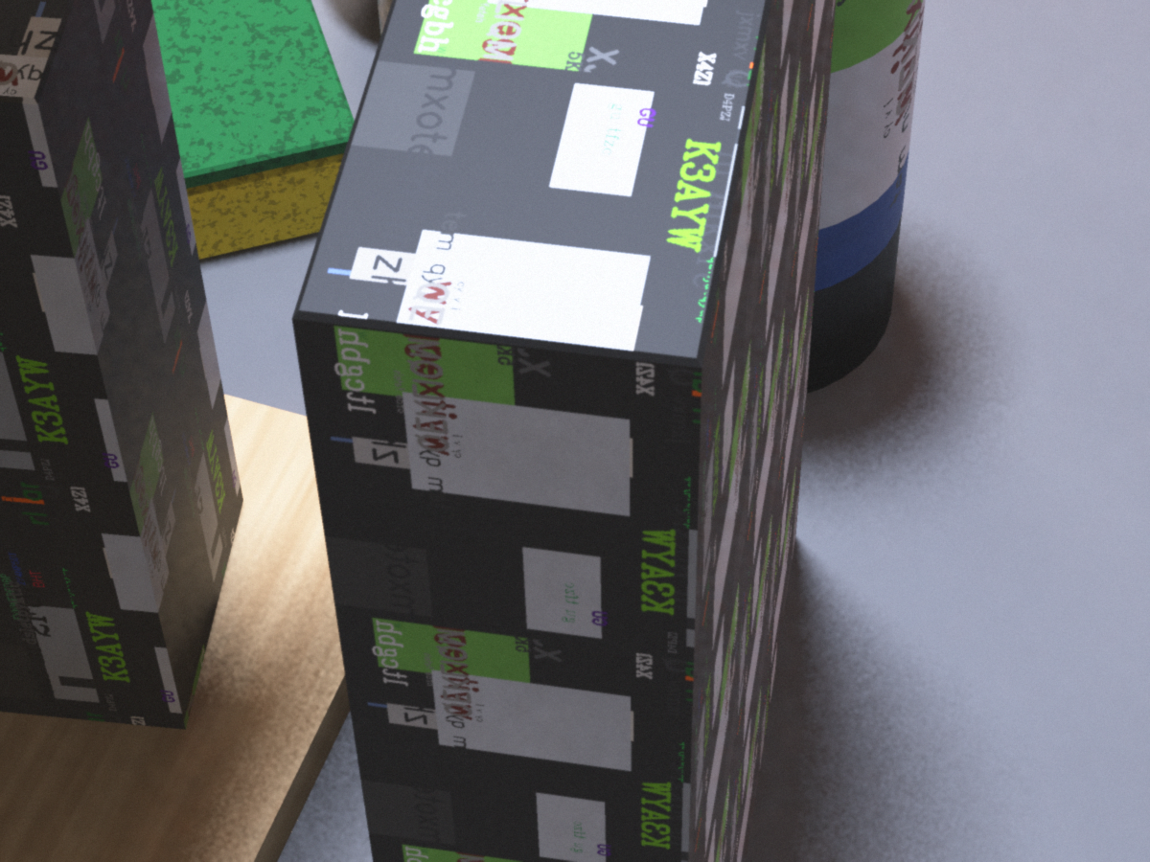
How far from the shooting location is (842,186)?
0.659 meters

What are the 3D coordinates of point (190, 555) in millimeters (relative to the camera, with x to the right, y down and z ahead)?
(-87, 28, 625)

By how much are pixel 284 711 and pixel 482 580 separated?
27.8 cm

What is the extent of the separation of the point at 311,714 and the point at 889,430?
171 millimetres

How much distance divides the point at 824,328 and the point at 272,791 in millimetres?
185

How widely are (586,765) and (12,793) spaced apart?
0.261m

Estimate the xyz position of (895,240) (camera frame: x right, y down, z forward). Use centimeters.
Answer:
(8.2, -4.9, 70.2)

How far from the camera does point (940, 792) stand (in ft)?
2.099

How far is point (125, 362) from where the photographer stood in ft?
1.813

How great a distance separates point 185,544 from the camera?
0.619 m

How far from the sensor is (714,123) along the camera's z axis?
0.353m

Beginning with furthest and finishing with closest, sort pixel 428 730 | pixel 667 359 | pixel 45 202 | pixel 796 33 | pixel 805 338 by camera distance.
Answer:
pixel 805 338, pixel 45 202, pixel 796 33, pixel 428 730, pixel 667 359

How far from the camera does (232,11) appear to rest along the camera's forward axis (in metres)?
0.761

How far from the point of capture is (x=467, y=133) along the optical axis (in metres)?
0.353

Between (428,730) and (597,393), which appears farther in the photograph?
(428,730)

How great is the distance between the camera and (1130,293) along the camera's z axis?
28.96 inches

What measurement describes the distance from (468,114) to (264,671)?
0.313 meters

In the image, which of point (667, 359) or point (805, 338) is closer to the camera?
point (667, 359)

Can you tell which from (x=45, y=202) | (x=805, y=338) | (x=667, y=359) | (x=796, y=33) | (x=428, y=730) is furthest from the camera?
(x=805, y=338)

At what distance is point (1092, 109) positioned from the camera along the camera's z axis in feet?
2.558

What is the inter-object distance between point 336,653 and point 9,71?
0.207 m

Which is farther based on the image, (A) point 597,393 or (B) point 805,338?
(B) point 805,338

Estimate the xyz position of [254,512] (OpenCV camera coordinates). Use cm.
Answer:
(-7.9, 2.0, 67.5)
